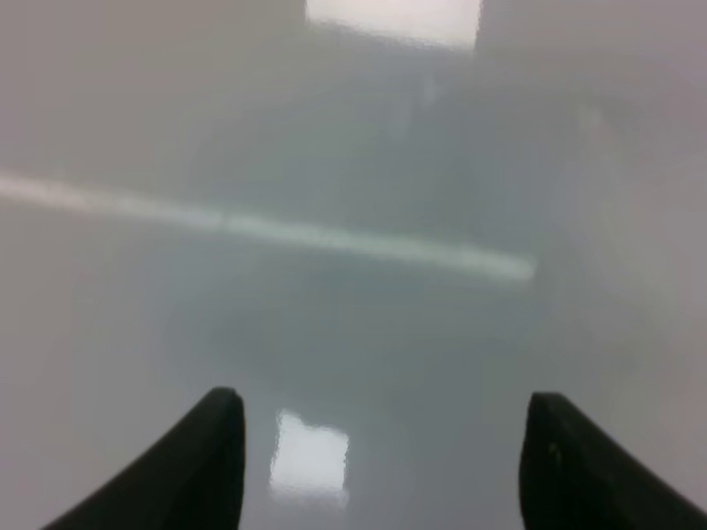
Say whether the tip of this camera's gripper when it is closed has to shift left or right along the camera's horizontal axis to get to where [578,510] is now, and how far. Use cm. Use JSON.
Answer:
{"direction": "right", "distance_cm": 2.3}

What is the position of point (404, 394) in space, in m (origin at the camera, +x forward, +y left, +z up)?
(0.256, -0.017, -0.048)

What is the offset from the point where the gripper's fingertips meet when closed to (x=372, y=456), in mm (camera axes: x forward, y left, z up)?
(135, -2, -42)

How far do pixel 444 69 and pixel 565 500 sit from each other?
19.1 centimetres

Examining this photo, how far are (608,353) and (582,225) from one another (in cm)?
4.9

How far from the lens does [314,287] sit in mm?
254

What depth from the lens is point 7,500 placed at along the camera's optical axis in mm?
270

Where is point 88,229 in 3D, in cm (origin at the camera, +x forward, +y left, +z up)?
(25.6, 10.3, 1.5)

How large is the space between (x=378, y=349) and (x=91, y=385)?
0.112m

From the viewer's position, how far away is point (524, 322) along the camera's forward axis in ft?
0.829

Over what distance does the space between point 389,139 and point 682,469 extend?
0.552 ft

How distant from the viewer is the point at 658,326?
25.3cm

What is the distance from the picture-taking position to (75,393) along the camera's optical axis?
26.1cm

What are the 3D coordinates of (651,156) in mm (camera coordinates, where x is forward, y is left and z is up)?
(248, -107, 41)

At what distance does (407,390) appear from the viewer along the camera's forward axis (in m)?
0.256

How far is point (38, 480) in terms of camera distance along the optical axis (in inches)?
10.53

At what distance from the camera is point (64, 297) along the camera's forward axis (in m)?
0.259

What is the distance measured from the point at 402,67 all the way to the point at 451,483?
158 mm

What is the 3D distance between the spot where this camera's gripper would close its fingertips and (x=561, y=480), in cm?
4.1

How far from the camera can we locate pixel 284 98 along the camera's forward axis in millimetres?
250

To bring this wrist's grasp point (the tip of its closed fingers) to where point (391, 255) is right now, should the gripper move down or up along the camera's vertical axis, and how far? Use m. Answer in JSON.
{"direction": "up", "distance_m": 0.035}

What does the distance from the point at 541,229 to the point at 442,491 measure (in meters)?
0.107
